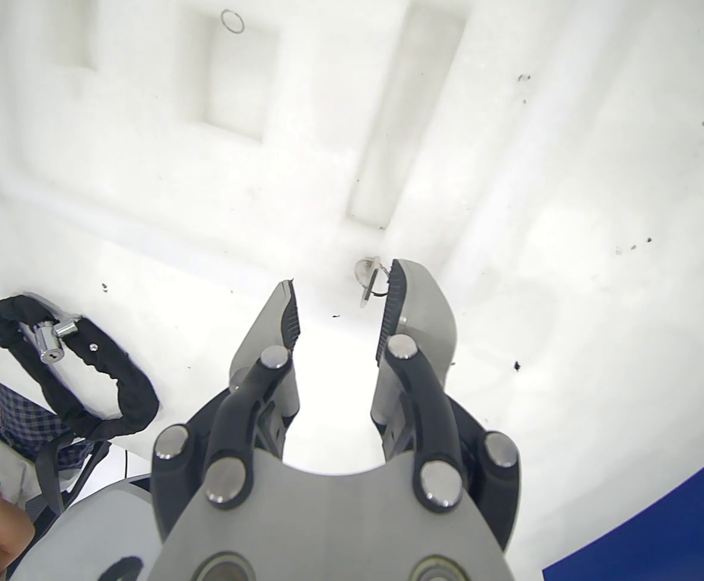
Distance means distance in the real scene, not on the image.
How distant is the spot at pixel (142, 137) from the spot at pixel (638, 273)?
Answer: 28.4 centimeters
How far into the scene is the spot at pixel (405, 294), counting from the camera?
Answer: 10.2 centimeters
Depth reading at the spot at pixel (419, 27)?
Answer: 10.3 centimeters
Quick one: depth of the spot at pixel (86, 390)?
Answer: 33.9 centimeters
